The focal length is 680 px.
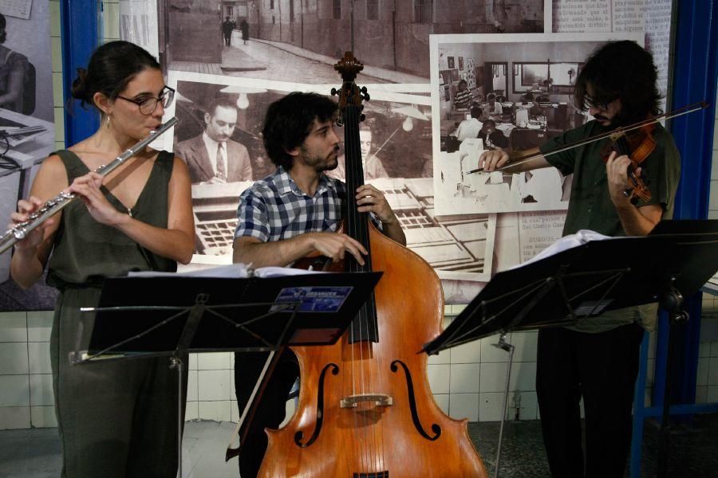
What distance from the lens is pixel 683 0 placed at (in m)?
3.61

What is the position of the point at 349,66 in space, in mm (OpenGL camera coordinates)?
(-36, 622, -2451)

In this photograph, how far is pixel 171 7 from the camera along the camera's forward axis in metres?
3.35

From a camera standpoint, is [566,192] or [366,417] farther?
[566,192]

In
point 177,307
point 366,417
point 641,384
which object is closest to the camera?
point 177,307

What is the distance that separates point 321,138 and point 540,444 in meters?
2.15

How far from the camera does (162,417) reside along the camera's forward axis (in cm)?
204

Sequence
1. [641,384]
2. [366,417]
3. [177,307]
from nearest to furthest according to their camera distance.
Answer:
[177,307] < [366,417] < [641,384]

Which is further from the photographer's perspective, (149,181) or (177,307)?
(149,181)

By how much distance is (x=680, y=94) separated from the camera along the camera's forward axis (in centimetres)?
362

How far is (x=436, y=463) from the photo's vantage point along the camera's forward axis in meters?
2.04

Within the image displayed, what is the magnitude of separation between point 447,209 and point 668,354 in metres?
1.54

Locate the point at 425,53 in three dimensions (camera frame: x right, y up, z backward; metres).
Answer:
(0.35, 0.97, -3.54)

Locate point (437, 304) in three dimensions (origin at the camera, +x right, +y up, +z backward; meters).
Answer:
(0.26, -0.22, -2.25)

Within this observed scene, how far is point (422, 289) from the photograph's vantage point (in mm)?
2271

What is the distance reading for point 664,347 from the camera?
365cm

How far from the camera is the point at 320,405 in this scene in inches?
81.7

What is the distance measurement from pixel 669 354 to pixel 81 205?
6.39ft

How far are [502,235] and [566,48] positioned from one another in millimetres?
1050

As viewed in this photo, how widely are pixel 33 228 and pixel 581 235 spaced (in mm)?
1457

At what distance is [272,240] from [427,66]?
5.02ft

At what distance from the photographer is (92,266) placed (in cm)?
193

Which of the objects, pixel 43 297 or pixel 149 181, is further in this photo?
pixel 43 297
